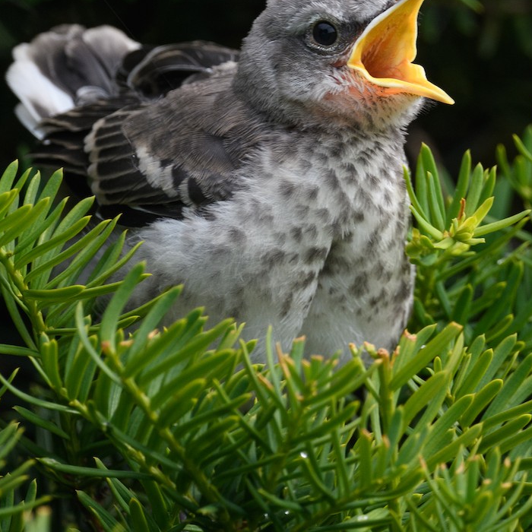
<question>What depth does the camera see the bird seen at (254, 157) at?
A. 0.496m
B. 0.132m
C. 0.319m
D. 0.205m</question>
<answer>C. 0.319m</answer>
